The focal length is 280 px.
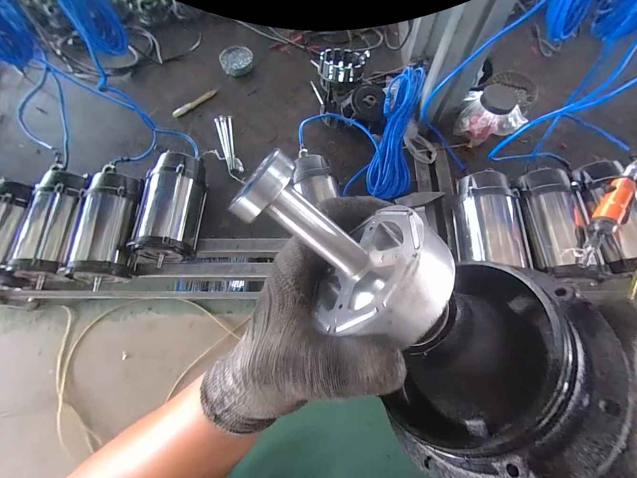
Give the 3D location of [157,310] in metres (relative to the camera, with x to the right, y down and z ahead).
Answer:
(-0.842, 0.374, 1.457)

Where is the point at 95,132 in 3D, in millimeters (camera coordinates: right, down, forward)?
(-638, -303, 798)

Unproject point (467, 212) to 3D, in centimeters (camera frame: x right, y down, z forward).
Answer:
(34.4, -6.1, 64.2)

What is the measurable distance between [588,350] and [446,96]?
2.250 feet

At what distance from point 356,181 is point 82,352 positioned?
1563 mm

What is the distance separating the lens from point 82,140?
78.0 cm

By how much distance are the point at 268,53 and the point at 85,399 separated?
168.3cm

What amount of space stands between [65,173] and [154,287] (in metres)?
0.771

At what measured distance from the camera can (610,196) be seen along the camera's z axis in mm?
576

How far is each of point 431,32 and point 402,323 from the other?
922 millimetres

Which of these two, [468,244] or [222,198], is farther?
[222,198]

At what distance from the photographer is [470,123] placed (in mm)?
753

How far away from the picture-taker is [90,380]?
51.36 inches

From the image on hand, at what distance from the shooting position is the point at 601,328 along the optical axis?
147 millimetres

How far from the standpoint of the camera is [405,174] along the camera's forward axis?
0.734 m

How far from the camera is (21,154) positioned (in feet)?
2.800

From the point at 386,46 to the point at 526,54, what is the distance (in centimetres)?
44.9

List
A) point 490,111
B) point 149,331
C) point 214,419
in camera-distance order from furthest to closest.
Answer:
point 149,331
point 490,111
point 214,419

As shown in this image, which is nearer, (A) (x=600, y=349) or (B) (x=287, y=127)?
(A) (x=600, y=349)

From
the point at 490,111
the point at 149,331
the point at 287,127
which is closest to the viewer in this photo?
the point at 490,111

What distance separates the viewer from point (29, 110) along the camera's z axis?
0.898 m

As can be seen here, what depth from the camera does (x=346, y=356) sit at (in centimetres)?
11.4
